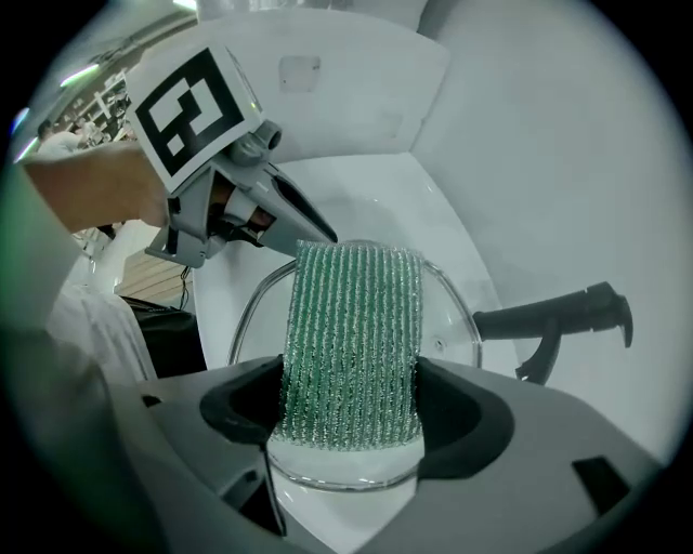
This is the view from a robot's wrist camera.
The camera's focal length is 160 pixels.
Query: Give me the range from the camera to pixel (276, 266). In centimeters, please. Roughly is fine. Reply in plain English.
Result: Pixel (276, 266) is at a depth of 18 cm.
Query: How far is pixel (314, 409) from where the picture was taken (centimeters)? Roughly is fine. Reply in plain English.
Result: In camera coordinates, pixel (314, 409) has a depth of 6 cm.
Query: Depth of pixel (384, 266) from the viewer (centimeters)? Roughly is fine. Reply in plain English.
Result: Pixel (384, 266) sits 9 cm from the camera.
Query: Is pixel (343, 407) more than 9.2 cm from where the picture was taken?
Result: no
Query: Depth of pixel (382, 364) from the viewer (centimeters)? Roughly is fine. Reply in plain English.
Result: Pixel (382, 364) is at a depth of 7 cm.
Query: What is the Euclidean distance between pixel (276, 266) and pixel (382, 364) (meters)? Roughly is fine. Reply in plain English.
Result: The actual distance between pixel (276, 266) and pixel (382, 364) is close to 0.16 m.
